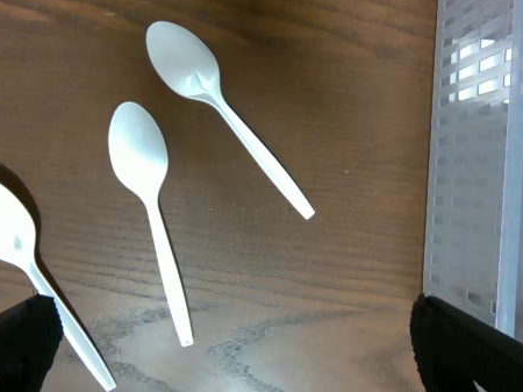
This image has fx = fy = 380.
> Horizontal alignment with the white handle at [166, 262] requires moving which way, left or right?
Left.
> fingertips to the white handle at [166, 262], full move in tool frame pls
43 mm to the left, 88 mm down, 135 mm forward.
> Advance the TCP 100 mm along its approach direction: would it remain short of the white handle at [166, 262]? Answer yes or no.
Yes.
